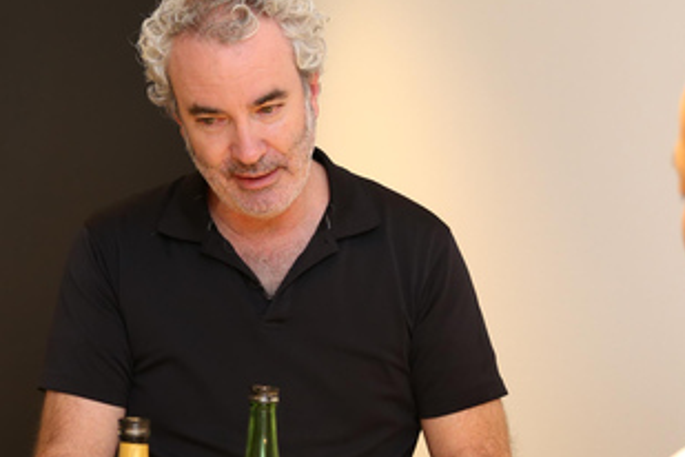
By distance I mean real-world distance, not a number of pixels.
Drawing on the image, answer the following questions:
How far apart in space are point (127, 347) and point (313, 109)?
51cm

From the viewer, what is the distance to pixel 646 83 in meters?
3.18

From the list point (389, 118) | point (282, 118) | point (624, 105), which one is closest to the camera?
point (282, 118)

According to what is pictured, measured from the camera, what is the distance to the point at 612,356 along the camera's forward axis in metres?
3.19

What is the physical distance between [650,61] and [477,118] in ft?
1.90

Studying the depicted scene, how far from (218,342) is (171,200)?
272 mm

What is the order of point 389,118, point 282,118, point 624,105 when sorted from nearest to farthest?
1. point 282,118
2. point 624,105
3. point 389,118

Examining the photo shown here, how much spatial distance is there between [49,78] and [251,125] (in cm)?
205

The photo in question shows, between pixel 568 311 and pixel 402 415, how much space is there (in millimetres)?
1001

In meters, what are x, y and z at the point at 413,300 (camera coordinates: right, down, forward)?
(0.12, 0.12, 2.43)

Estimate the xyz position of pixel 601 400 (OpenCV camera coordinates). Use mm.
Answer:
(571, 380, 3211)

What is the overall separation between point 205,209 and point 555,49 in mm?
1240

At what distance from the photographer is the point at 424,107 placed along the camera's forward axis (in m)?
3.84

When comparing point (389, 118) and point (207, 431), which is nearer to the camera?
point (207, 431)

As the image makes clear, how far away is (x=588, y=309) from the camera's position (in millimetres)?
3263

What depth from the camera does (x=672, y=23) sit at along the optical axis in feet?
10.3

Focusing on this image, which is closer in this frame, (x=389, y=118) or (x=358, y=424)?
(x=358, y=424)

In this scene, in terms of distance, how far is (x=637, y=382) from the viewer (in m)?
3.12

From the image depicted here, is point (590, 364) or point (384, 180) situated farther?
point (384, 180)

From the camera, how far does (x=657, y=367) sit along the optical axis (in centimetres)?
307

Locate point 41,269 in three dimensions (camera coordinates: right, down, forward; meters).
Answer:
(-0.87, 0.12, 4.14)

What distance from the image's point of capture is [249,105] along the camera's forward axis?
2.28m

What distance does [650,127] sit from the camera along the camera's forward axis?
3149 mm
